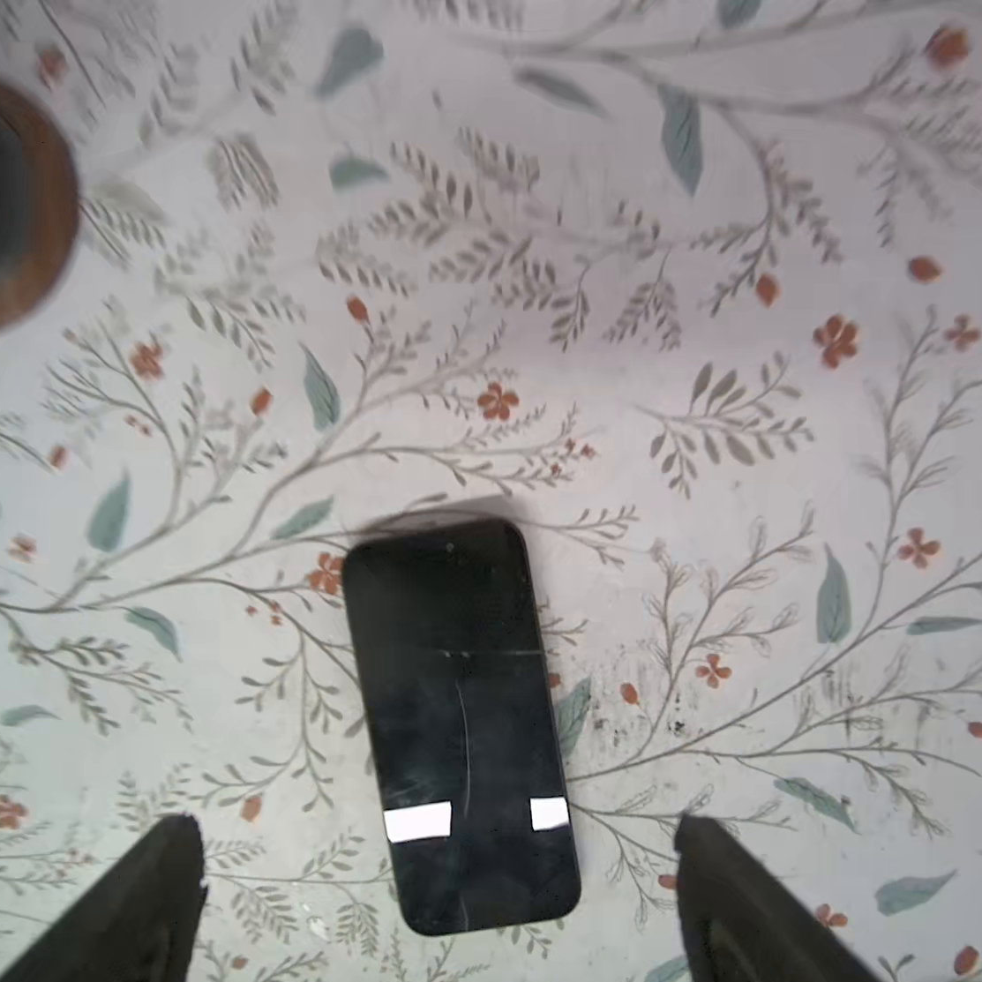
The side-to-side move that centers the gripper on the phone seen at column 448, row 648 is 0.5 cm to the right.
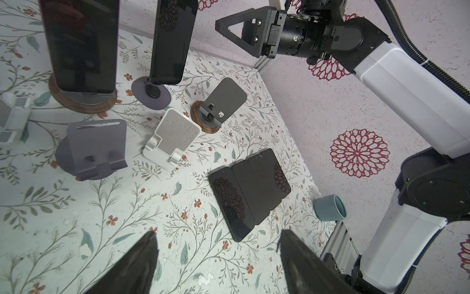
The side-to-side move that centers the gripper on the black phone seen at column 222, row 181 is 0.8 cm to the right.
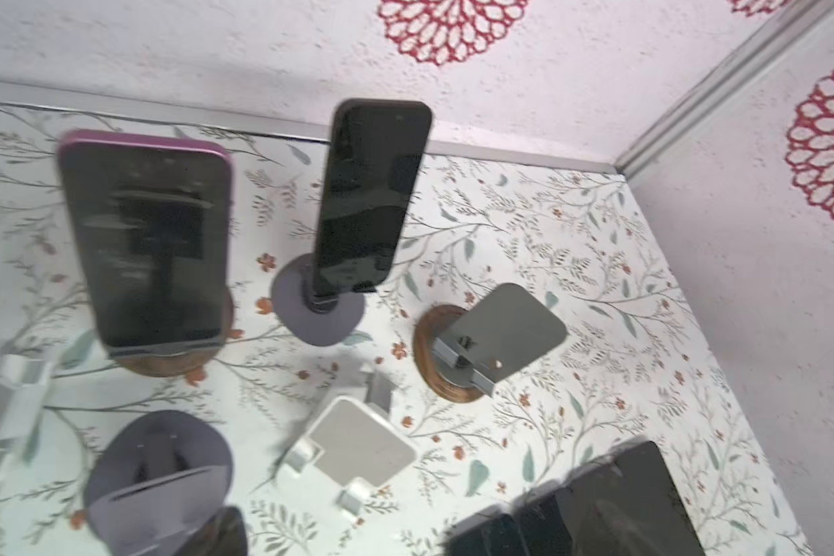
The side-to-side move that centers the gripper on the phone stand seen at column 323, row 322 is 8.2 cm to the left.
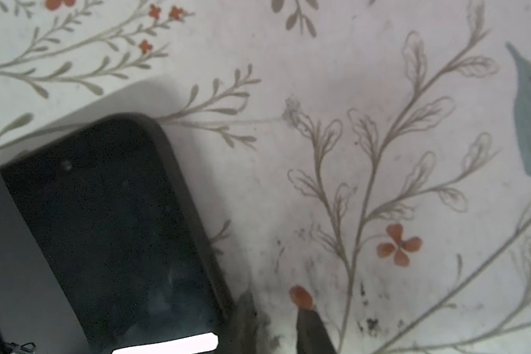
The side-to-side move that centers the gripper on the phone seen at column 93, row 260 is 5.2 cm to the left.
